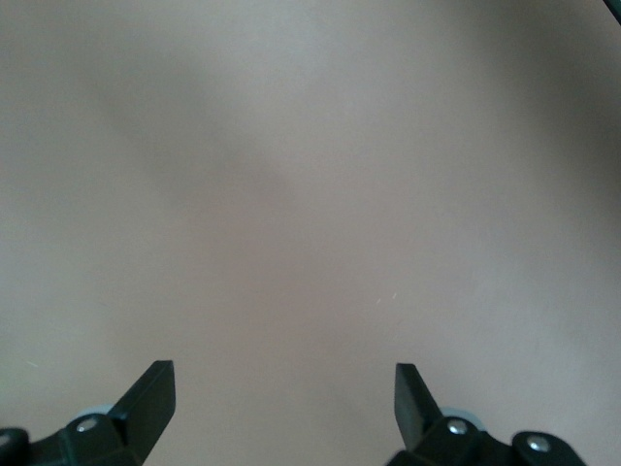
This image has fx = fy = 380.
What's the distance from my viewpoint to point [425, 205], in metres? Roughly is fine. 0.41 metres
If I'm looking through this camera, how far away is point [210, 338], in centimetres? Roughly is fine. 46 centimetres
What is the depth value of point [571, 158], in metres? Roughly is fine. 0.38 metres
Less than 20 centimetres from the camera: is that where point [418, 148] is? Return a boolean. False
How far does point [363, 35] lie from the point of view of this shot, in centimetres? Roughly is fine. 40 centimetres
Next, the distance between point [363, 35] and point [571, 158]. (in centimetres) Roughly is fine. 25 centimetres
